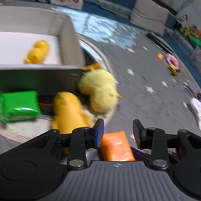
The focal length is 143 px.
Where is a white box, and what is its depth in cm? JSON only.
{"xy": [64, 29], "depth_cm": 30.2}
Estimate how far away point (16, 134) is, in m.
0.154
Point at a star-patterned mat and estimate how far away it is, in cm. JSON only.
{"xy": [146, 72], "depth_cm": 41.9}
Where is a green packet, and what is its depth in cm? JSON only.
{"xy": [19, 105], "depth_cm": 15.7}
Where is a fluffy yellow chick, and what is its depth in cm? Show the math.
Position in the image: (99, 90)
Edge pixels: (88, 95), (114, 78)
Apparent size = sqrt((114 - 88)^2 + (95 - 78)^2) = 31 px
Real size: about 5.6 cm
Depth = focal length * real size / apparent size = 143 * 5.6 / 31 = 25.8 cm
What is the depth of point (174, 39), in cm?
212.1
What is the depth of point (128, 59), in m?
0.415
